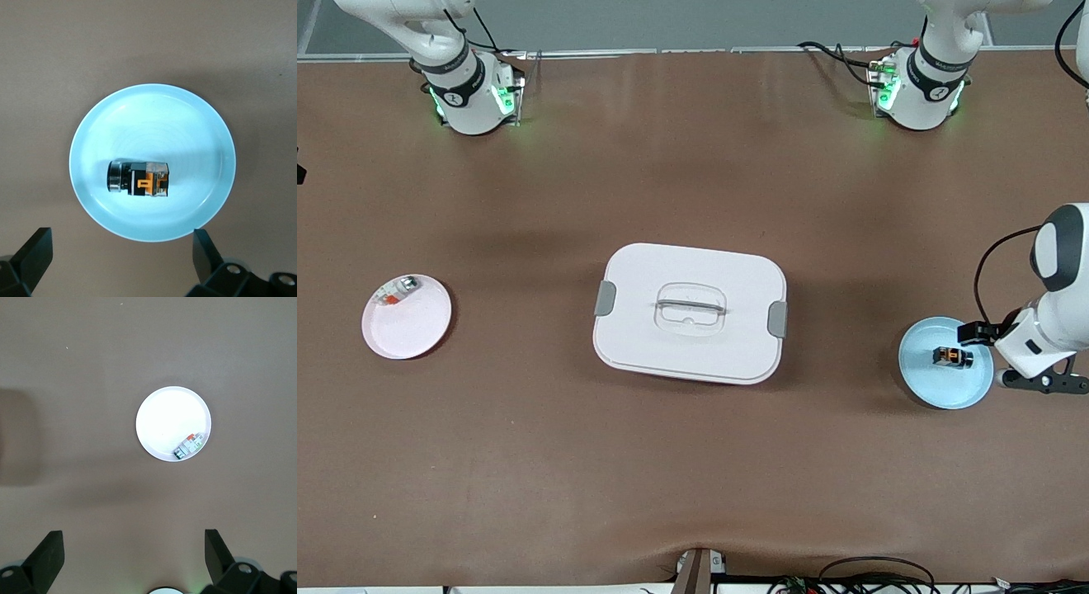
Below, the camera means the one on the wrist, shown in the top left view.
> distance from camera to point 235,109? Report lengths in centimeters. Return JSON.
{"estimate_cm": 27.4}
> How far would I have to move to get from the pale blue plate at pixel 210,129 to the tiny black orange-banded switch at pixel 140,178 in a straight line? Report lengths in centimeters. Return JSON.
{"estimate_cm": 9.5}
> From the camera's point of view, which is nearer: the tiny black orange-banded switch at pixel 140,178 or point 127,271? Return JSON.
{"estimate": "tiny black orange-banded switch at pixel 140,178"}
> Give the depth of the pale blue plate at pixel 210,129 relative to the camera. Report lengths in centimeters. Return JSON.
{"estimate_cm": 26.8}
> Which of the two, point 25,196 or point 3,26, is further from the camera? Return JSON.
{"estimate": "point 25,196"}
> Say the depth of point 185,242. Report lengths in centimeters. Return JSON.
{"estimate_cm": 31.6}
